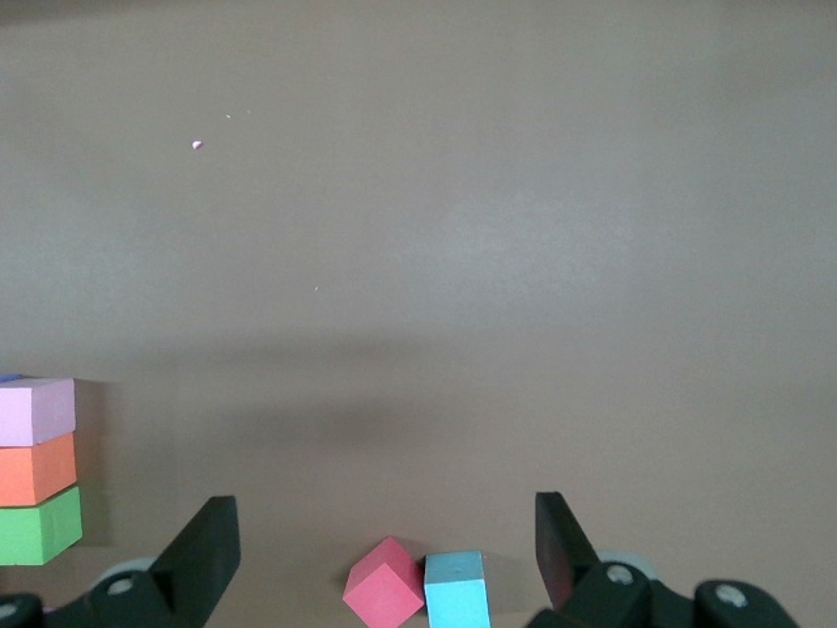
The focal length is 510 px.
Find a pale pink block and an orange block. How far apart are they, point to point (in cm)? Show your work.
Pale pink block: at (35, 406), depth ≈ 51.1 cm
Orange block: at (35, 471), depth ≈ 51.0 cm
Offset across the image ≈ 6.6 cm
Depth offset = 51.1 - 51.0 = 0.1 cm
Straight-line distance = √(offset across the image² + depth offset²) = √(6.6² + 0.1²) = 6.6 cm
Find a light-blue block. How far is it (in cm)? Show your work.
Pixel: (454, 576)
Edges: (425, 594), (486, 588)
Size in pixels = √((486 - 425)² + (594 - 588)²) = 61 px
True size ≈ 6.2 cm
Depth = focal length · true size / size in pixels = 510 · 6.2 / 61 = 51.8 cm
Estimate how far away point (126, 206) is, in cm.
54.9
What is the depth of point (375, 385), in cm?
55.2
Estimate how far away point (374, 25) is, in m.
0.530
